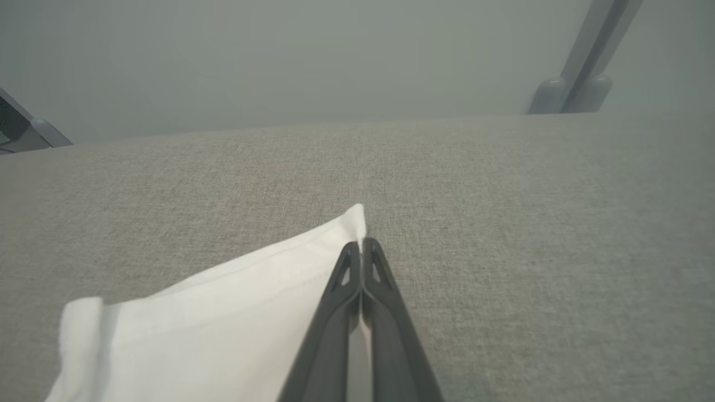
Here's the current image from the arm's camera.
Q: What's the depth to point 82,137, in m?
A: around 0.547 meters
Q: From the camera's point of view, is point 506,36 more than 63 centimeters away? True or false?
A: false
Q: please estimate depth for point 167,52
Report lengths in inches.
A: around 16.0 inches
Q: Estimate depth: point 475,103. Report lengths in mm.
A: around 447 millimeters
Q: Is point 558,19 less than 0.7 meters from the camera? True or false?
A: true
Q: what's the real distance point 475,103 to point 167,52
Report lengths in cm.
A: around 48.7 centimeters
